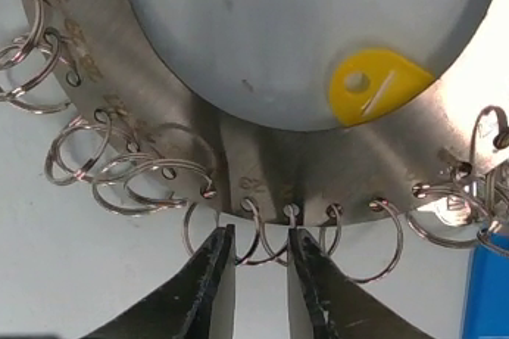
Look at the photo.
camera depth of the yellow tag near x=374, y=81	143 mm
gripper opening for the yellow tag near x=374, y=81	22 mm
